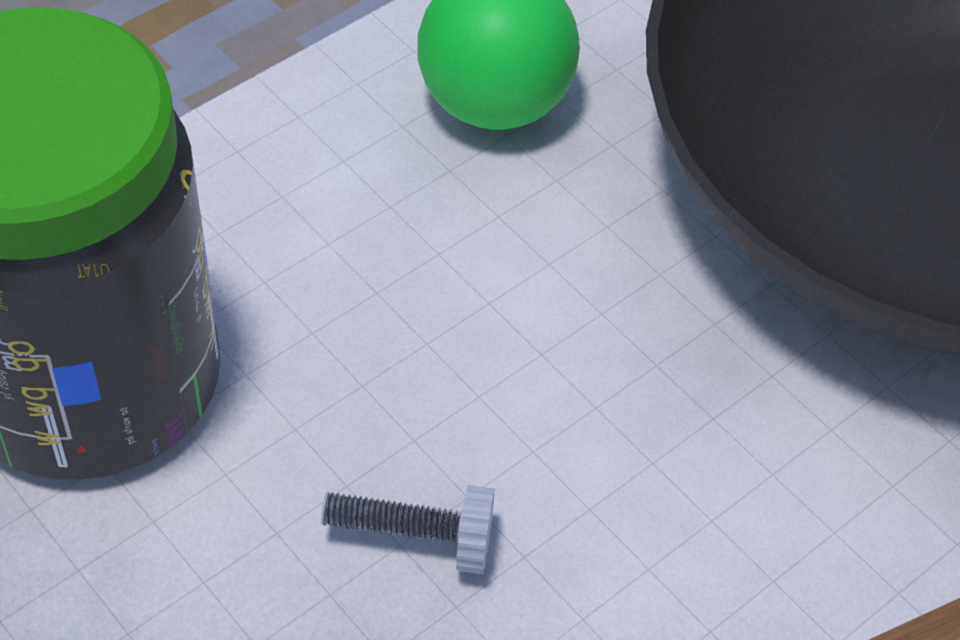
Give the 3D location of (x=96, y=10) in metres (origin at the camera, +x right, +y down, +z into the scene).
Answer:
(-0.359, -0.289, 1.685)

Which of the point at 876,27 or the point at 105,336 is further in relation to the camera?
the point at 876,27

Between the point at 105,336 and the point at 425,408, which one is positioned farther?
the point at 425,408

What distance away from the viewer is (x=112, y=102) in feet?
1.17

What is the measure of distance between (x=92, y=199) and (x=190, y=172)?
3.3 cm

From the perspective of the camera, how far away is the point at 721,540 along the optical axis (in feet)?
1.36

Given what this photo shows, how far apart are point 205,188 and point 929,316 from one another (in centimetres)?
18.7

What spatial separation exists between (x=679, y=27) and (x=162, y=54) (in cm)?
124.6

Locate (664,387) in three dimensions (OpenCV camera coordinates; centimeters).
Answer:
(4.5, 1.6, 43.8)

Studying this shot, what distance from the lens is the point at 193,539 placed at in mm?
409

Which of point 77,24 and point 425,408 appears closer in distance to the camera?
point 77,24

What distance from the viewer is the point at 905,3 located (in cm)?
50.6

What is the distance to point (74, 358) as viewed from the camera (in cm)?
37.3

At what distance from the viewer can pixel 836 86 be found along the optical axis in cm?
49.4

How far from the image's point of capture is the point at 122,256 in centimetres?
35.8

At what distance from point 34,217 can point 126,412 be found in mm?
68

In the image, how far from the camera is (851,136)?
48.3 centimetres
